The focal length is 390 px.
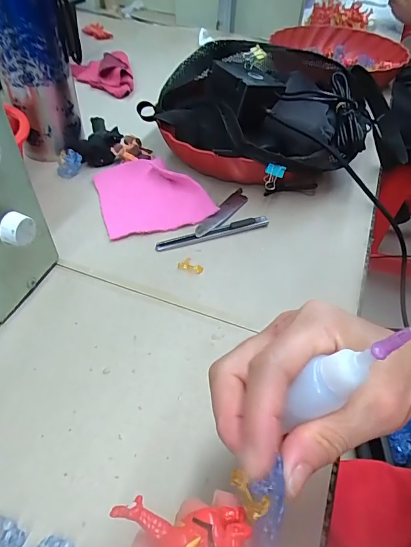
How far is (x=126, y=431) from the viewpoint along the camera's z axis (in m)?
0.270

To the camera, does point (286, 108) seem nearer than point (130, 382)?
No

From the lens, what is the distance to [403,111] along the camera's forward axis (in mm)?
867

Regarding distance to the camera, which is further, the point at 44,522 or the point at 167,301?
the point at 167,301

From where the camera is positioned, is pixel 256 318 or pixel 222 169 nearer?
pixel 256 318

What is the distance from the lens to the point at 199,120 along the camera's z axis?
445mm

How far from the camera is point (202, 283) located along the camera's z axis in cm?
36.5

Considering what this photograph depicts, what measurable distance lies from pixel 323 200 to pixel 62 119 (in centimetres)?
33.1

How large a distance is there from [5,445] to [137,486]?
0.311 ft

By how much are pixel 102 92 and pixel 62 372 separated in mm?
507

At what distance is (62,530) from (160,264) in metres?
0.225

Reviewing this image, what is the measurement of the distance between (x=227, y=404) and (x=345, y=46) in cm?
81.0

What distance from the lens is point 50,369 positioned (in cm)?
30.0

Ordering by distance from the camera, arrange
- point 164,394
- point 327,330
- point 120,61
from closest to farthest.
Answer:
point 327,330
point 164,394
point 120,61

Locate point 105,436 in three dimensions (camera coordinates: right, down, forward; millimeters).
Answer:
(-69, 112, 267)

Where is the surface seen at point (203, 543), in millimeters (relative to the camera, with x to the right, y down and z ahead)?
(-1, 90, 130)

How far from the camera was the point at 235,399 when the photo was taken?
17.6cm

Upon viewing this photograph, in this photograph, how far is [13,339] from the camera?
0.317 meters

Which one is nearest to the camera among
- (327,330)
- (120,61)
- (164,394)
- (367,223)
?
(327,330)

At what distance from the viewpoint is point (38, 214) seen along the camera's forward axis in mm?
327

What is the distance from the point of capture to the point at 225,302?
0.349 meters

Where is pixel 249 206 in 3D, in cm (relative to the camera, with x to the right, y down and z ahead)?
(5.1, -7.7, 44.2)

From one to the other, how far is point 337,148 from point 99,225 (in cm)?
28.3
